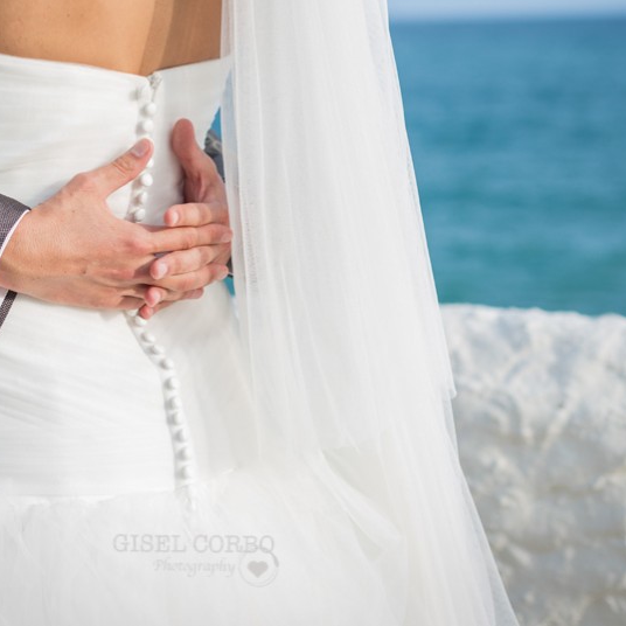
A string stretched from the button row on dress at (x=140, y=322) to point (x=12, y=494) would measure 0.6 feet.
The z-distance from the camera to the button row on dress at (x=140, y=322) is 4.5 feet.
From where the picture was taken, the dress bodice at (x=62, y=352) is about 4.3 feet away.
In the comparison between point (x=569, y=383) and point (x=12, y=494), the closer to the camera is point (x=12, y=494).
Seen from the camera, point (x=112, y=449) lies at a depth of 4.2 feet.
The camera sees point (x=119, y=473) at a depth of 4.2 feet.
